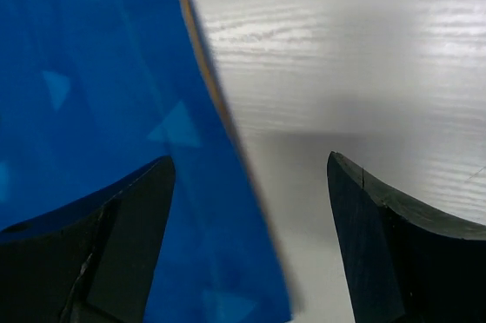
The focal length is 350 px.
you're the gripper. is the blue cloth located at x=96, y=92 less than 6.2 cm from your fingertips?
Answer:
No
